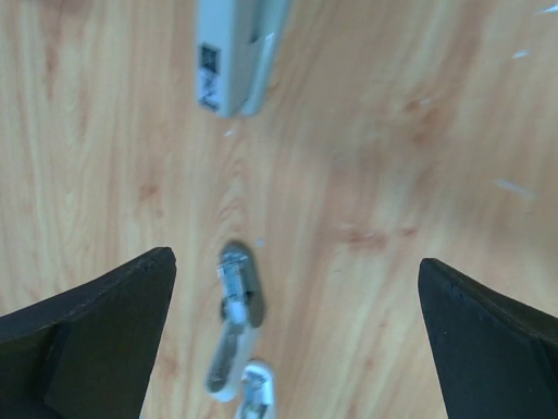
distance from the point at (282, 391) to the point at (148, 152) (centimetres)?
My estimate is 23.2 cm.
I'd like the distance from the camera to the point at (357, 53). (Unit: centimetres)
I'd estimate 24.4 cm.
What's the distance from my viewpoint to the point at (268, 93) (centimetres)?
Close to 27.7 cm.
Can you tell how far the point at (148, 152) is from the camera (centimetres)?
Estimated at 34.1 cm.
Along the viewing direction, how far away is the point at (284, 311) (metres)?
Approximately 0.338 m.
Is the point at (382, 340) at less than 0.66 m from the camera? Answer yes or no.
yes
